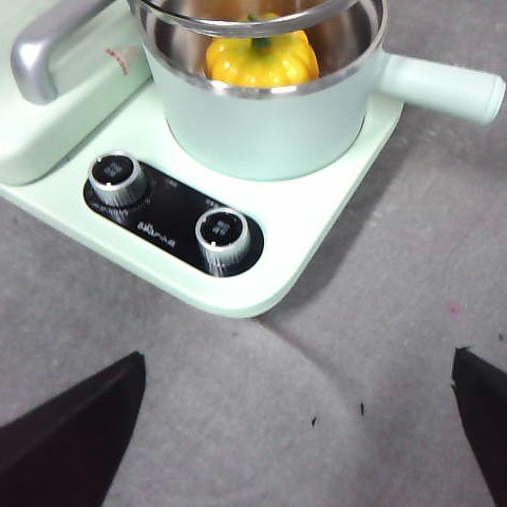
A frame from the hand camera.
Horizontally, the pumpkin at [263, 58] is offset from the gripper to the left.
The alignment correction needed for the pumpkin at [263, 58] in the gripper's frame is 0.9 in to the left and 3.0 in up.
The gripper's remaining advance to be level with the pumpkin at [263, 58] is 9.8 in.
